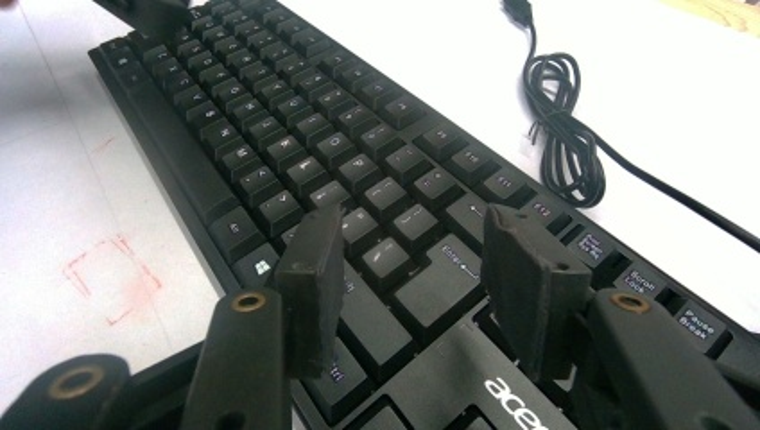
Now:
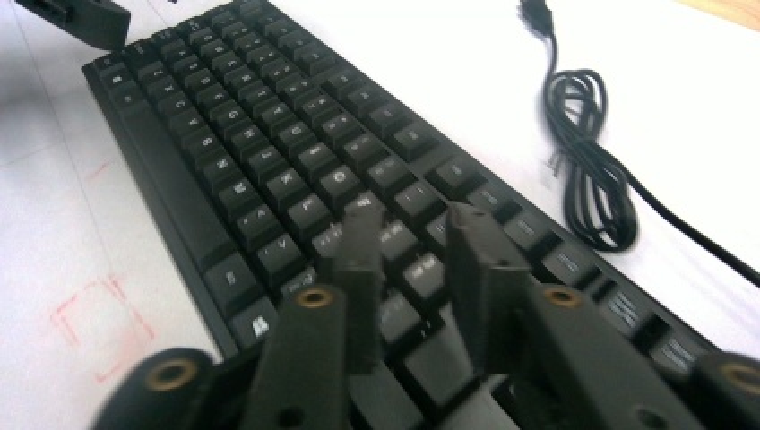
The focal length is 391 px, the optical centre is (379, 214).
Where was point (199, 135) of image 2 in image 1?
[203, 108]
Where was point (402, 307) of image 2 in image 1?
[392, 248]
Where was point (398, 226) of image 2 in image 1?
[389, 182]
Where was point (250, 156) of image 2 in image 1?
[251, 126]
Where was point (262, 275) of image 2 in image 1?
[263, 225]
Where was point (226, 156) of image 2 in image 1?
[229, 126]
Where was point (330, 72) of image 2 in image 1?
[326, 54]
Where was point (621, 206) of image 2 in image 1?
[590, 165]
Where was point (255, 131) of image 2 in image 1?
[255, 104]
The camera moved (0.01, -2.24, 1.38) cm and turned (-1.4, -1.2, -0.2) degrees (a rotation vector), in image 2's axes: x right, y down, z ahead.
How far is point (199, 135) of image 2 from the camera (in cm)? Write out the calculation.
In image 1: (203, 108)
Lens distortion: small
Without the rotation = (203, 108) rotated by (1.4, 1.2, 0.2) degrees = (212, 98)
Parallax in y = 98 − 135 = -37 px
Pixels from centre = 98 − 214 = -116 px
Depth = (focal length × move down − pixels from centre × move ahead) ÷ parallax = (391 × (-2.24) − (-116) × 1.38) ÷ (-37) = (-875.84 − (-160.08)) ÷ (-37) = -715.76 ÷ (-37) = 19.3 cm
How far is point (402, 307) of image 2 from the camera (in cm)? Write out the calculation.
In image 1: (392, 248)
Lens distortion: small
Without the rotation = (392, 248) rotated by (1.4, 1.2, 0.2) degrees = (400, 238)
Parallax in y = 238 − 307 = -69 px
Pixels from centre = 238 − 214 = 24 px
Depth = (focal length × move down − pixels from centre × move ahead) ÷ parallax = (391 × (-2.24) − 24 × 1.38) ÷ (-69) = (-875.84 − 33.12) ÷ (-69) = -908.96 ÷ (-69) = 13.2 cm
